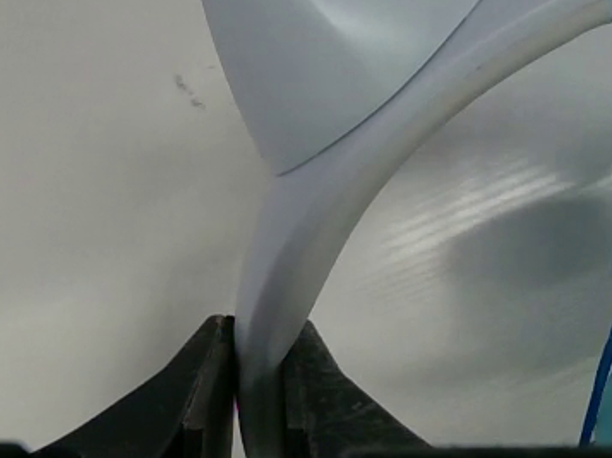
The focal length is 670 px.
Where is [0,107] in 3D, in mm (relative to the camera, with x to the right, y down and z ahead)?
(-98, -39, 213)

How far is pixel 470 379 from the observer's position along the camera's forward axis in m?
0.252

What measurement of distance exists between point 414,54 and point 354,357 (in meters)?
0.168

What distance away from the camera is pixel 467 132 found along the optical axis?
0.226 metres

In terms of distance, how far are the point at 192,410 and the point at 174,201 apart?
143 millimetres

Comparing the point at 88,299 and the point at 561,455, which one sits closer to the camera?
the point at 561,455

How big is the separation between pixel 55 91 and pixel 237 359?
5.13 inches

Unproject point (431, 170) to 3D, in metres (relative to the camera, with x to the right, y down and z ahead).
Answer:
(0.042, -0.019, 0.229)

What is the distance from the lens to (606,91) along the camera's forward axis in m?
0.226

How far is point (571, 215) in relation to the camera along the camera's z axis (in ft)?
0.777

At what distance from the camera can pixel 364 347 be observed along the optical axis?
24.5 cm

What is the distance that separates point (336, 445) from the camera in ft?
0.256

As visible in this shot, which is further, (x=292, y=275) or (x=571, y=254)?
(x=571, y=254)

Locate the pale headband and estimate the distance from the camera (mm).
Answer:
(417, 74), 95 mm

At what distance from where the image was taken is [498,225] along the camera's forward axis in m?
0.236

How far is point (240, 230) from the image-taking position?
230 millimetres

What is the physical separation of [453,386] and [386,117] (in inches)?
7.02
